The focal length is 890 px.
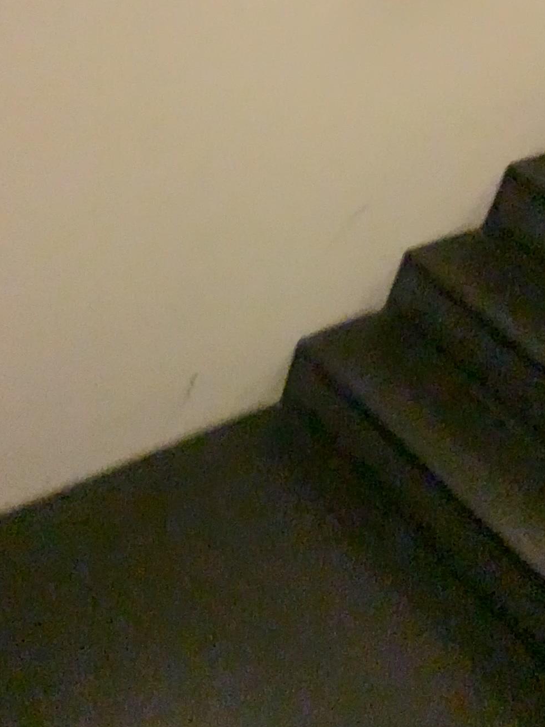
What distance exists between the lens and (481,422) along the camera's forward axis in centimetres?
177

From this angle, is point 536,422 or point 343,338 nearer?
point 536,422

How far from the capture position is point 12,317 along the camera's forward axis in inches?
52.7

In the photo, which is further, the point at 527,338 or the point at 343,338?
the point at 343,338

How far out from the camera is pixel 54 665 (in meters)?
1.40

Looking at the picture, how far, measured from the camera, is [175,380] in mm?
1719

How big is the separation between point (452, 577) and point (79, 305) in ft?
2.82

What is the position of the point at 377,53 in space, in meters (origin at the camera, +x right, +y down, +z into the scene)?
(0.17, -0.52, 1.46)

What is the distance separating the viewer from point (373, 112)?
156 centimetres

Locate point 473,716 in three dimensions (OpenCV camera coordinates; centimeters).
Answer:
(33, 58, 150)

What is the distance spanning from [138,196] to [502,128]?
0.91m

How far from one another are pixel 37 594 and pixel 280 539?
0.45 m

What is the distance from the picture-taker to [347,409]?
1879mm

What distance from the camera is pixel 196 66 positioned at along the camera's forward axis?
1238 mm

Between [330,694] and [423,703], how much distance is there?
16cm

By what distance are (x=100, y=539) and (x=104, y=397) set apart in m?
0.25

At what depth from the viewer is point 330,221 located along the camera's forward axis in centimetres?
170

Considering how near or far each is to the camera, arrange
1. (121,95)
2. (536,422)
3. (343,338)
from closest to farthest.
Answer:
(121,95) < (536,422) < (343,338)

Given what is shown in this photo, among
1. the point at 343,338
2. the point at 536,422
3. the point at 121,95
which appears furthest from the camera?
the point at 343,338

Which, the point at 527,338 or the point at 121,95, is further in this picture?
the point at 527,338

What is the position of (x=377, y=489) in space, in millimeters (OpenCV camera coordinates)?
(212, 255, 1820)

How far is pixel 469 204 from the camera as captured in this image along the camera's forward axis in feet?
6.52

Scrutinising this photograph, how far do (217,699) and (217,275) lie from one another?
70cm
